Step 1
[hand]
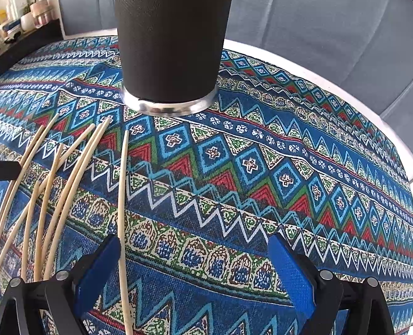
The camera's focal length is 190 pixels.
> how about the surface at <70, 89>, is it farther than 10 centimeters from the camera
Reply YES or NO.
YES
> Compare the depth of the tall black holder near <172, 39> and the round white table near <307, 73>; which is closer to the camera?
The tall black holder
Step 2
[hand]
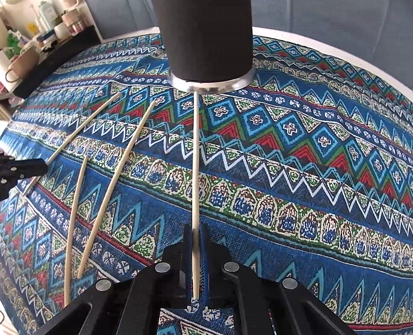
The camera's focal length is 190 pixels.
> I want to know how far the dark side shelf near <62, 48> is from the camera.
Approx. 37.5 centimeters
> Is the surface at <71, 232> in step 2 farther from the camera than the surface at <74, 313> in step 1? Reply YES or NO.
YES
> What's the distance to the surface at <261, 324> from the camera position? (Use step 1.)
Approx. 9.6 centimeters
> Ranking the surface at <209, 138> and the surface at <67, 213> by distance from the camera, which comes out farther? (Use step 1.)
The surface at <209, 138>
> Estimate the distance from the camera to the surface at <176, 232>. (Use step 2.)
Approx. 13.0 centimeters
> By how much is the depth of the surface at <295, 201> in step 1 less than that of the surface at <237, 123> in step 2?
2.5 centimeters
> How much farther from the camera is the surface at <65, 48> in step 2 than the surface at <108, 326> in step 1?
30.5 centimeters
